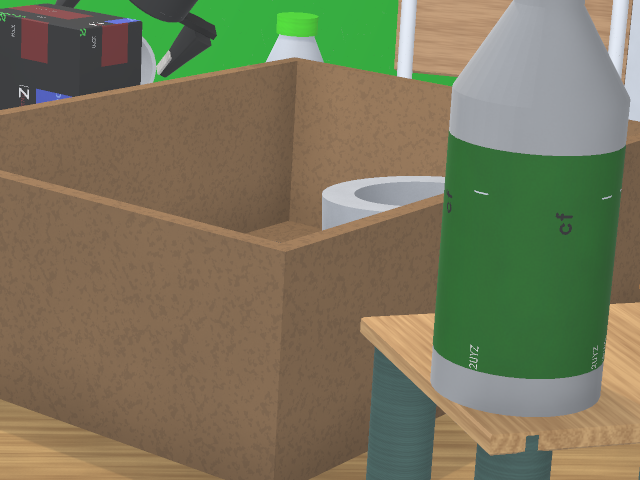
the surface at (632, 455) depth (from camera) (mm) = 940
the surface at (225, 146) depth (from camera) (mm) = 1254
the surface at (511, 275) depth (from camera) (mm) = 668
